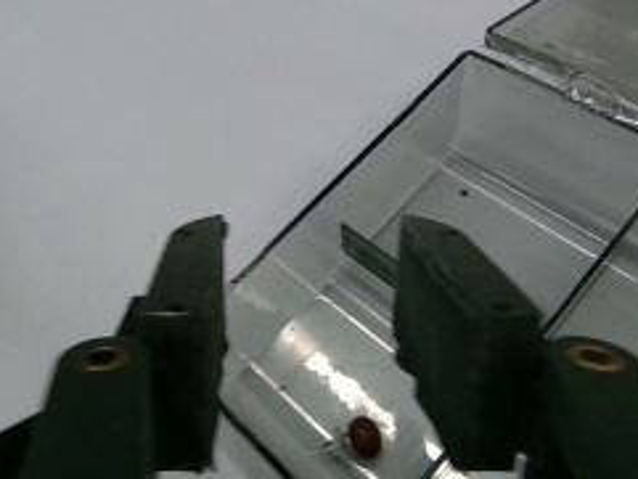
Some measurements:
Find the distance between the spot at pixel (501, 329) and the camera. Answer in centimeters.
7.1 centimeters
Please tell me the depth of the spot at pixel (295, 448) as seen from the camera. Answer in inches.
6.5 inches
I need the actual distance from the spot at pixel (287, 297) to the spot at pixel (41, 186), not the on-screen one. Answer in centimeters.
12.5 centimeters
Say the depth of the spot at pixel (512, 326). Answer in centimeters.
7.1 centimeters
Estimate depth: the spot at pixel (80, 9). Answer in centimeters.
28.4 centimeters
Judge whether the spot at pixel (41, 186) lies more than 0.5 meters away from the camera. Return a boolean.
false
